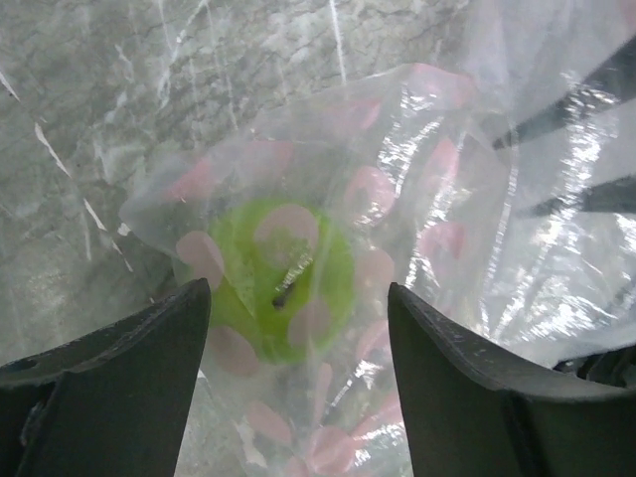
Q1. For this image, determine the depth of the surface at (x=451, y=356).
A1. 8.4 centimetres from the camera.

Q2. For this image, determine the depth of the surface at (x=186, y=314).
A2. I'd say 12.1 centimetres.

Q3. How far away does the surface at (x=472, y=366) sit from the point where this was shot?
A3. About 7.8 centimetres.

Q4. Is the surface at (x=300, y=216) nearer the camera than the surface at (x=179, y=411) is?
A4. no

